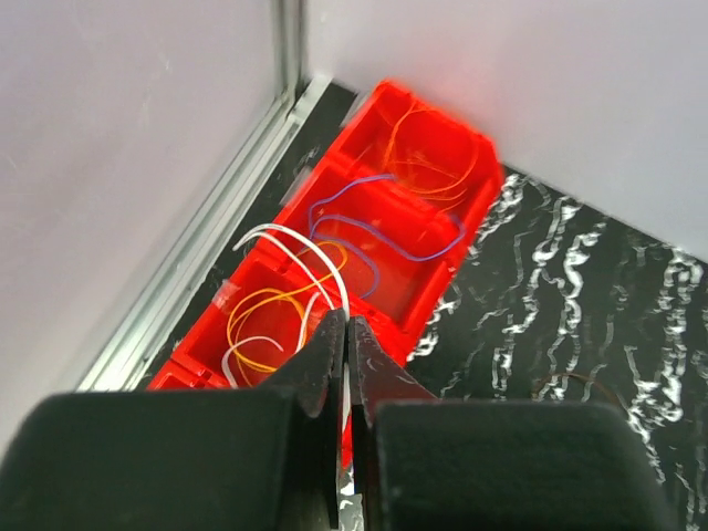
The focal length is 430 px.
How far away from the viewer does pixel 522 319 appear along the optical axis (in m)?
0.49

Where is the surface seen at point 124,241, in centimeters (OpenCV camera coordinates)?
(-22.0, -2.7, 40.9)

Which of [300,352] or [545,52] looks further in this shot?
[545,52]

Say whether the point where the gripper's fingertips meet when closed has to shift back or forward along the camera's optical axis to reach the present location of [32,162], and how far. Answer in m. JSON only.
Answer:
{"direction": "forward", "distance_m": 0.125}

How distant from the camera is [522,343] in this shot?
481mm

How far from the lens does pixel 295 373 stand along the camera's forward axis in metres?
0.09

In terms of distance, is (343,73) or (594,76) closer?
(594,76)

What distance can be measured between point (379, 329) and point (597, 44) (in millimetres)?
314

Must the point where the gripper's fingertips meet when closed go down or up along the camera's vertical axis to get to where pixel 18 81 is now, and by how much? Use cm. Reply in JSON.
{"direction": "up", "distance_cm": 12.5}

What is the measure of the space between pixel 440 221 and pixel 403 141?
0.14 m

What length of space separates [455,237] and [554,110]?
0.569 feet

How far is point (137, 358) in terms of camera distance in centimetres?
44.9

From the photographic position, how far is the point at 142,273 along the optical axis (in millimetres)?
467

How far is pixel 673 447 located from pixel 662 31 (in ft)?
1.36

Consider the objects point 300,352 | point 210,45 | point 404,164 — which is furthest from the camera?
point 404,164

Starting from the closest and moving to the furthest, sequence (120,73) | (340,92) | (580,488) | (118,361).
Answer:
1. (580,488)
2. (120,73)
3. (118,361)
4. (340,92)

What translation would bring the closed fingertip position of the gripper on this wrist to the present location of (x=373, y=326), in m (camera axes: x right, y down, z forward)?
(0.018, 0.032, 0.239)

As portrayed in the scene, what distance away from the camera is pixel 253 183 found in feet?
1.73

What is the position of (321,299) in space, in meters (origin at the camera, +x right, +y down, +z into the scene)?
(-0.031, 0.027, 0.392)

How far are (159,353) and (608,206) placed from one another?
21.93 inches

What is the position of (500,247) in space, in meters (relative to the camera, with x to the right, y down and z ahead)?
(0.173, -0.027, 0.516)

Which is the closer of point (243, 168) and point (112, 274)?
point (112, 274)

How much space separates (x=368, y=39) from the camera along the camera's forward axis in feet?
1.57

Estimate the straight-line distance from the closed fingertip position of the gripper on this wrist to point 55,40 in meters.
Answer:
0.25

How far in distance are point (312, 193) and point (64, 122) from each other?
213 millimetres

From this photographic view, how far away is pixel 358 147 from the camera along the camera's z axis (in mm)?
485

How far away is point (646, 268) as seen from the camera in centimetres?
53.2
